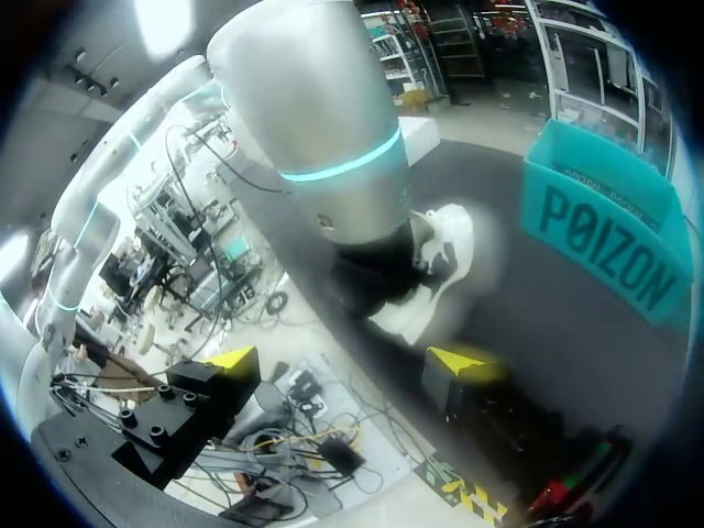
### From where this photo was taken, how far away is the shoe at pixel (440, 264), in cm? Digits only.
33

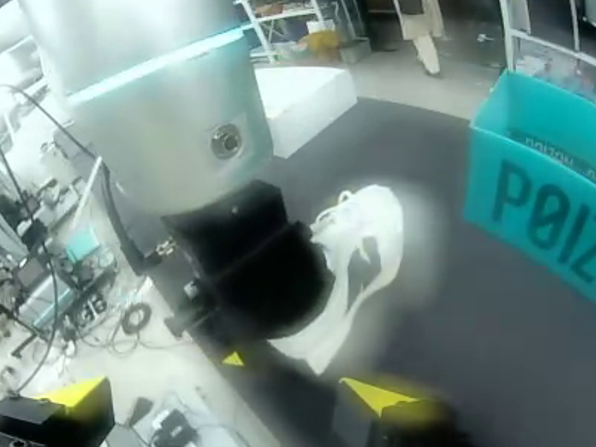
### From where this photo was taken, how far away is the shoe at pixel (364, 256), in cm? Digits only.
36

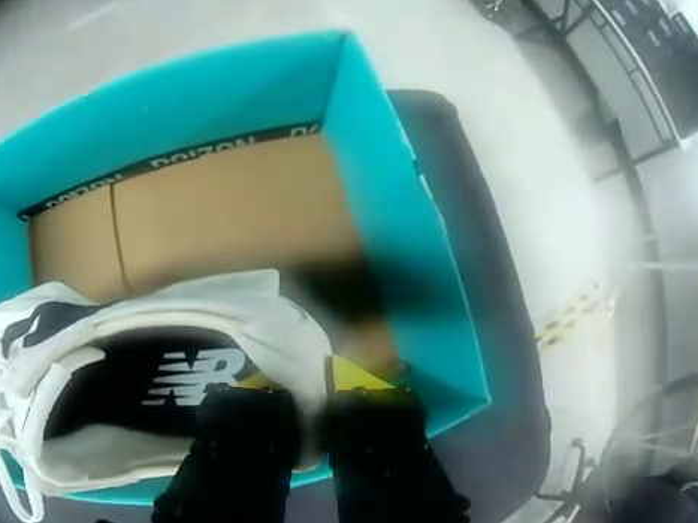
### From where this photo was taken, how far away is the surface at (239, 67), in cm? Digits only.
19

